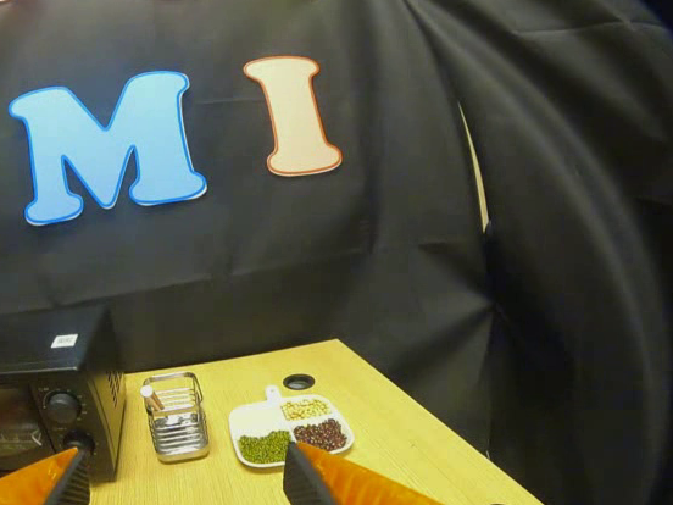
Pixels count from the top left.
1. Guess how far the point at column 37, row 483 is from the lens.
7.4 centimeters.
2. I'd like the distance from the camera to the point at column 1, row 379.
25.7 centimeters.
3. Which lies at a shorter distance from the camera: the point at column 4, row 328 or the point at column 400, row 378?
The point at column 4, row 328.
4. The point at column 260, row 214 is how far from the camera?
72.4 centimeters.
5. If I drew a straight line from the point at column 111, row 368 to the point at column 1, row 379, how long would it be?
19.6 centimeters.
6. what is distance between the point at column 4, row 328 and the point at column 400, row 378
79.4 centimeters.
7. does the point at column 111, row 368 sit further than 90 centimeters away from the lens
Write 1 for yes and 0 for no.
0
8. depth from camera for the point at column 416, row 67
86.0 centimeters.
